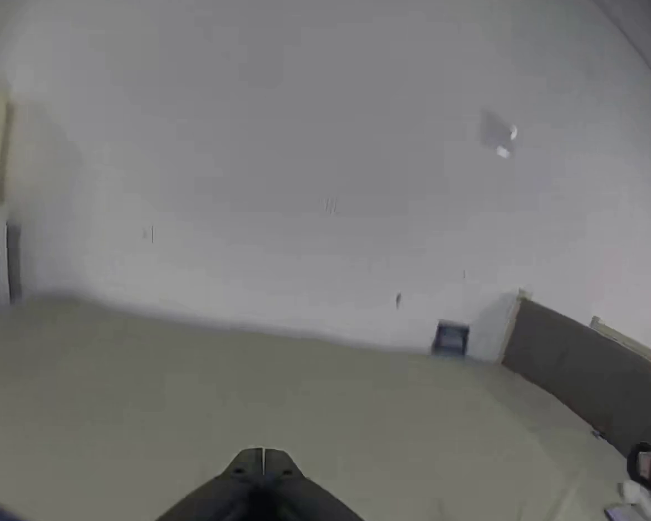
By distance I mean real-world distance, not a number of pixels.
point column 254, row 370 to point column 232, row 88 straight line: 974 mm.
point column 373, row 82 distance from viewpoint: 1116 mm.
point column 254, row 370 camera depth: 774 mm.
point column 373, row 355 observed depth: 1095 mm.
